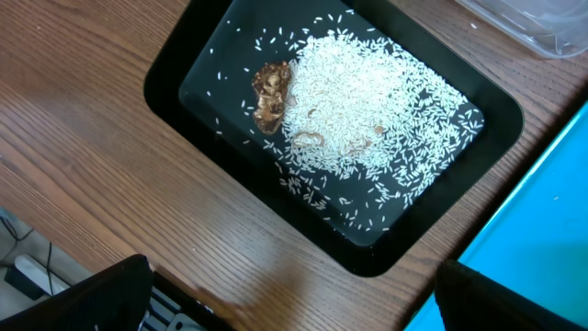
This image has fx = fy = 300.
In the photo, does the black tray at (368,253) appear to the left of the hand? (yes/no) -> No.
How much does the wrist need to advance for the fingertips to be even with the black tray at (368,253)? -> 150 millimetres.
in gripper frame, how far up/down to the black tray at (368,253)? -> 128 millimetres down.
